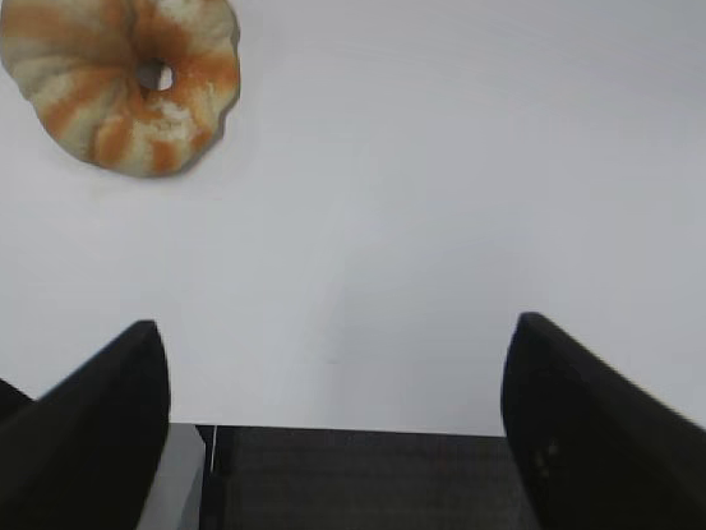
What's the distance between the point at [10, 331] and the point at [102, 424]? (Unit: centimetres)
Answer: 28.0
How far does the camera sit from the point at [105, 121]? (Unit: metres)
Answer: 0.289
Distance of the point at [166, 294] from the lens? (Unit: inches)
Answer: 13.3
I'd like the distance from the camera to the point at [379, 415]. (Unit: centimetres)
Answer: 35.7
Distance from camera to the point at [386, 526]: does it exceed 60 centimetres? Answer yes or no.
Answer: yes
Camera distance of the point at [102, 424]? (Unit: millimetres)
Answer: 91
